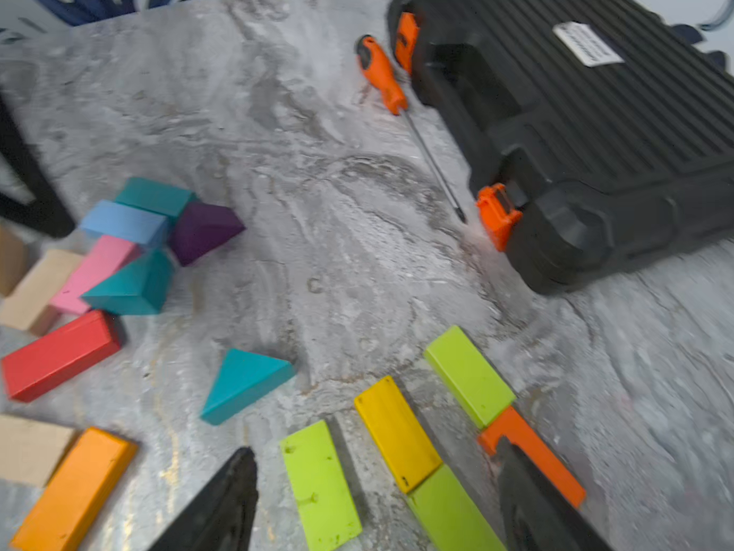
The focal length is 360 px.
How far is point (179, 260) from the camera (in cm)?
28.5
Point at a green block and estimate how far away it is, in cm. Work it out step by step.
Location: (330, 519)
Endpoints: (295, 498), (345, 480)
Span in the image = sqrt((345 - 295)**2 + (498 - 480)**2) = 53 px
True span ~ 2.9 cm
Distance from the camera = focal length * true span / span in the image = 360 * 2.9 / 53 = 19.7 cm
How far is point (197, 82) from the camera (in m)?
0.403
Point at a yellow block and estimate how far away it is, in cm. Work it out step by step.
Location: (398, 433)
Endpoints: (378, 445), (418, 422)
Span in the image = sqrt((418 - 378)**2 + (445 - 422)**2) = 46 px
True span ~ 2.8 cm
Distance from the camera = focal length * true span / span in the image = 360 * 2.8 / 46 = 21.9 cm
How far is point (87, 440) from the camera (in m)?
0.209
